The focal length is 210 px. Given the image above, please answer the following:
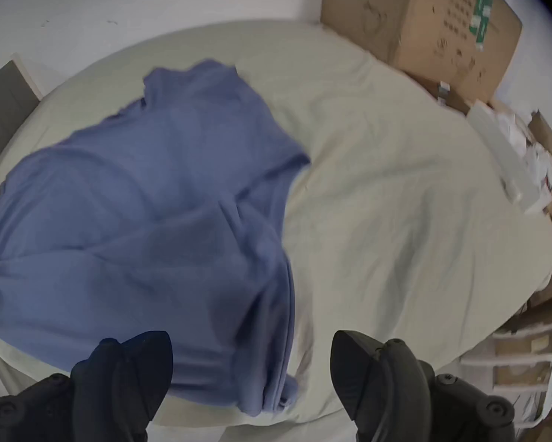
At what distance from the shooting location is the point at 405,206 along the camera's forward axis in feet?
0.676

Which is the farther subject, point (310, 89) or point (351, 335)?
point (310, 89)

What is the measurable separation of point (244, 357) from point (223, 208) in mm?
138

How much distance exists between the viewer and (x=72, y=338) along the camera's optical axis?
5.54 inches

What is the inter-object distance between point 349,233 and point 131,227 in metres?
0.233

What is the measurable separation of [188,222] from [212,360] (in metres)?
0.128

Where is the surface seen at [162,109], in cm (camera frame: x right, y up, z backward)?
(-18.1, 19.2, -28.9)

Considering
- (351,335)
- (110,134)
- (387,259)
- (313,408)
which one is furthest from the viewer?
(110,134)

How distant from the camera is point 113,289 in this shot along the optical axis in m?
0.171

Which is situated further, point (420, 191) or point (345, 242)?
point (420, 191)

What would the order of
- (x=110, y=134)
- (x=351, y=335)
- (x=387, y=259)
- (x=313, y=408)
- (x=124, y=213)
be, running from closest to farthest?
(x=351, y=335)
(x=313, y=408)
(x=387, y=259)
(x=124, y=213)
(x=110, y=134)

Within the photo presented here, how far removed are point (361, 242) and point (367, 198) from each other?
0.165 ft

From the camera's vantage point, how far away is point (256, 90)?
28.5cm

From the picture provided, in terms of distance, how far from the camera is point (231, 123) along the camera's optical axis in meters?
0.273

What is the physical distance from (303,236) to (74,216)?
30.8 centimetres

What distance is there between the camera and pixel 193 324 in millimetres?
157

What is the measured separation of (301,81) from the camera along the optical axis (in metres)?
0.308

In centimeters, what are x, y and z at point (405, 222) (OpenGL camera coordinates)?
(13.5, 0.2, -19.7)

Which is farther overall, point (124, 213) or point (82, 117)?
point (82, 117)

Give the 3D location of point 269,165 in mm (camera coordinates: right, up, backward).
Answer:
(-7, 64, -240)

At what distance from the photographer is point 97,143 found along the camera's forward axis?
0.852ft

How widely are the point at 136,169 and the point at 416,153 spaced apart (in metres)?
0.383

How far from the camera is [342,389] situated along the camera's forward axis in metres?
0.088
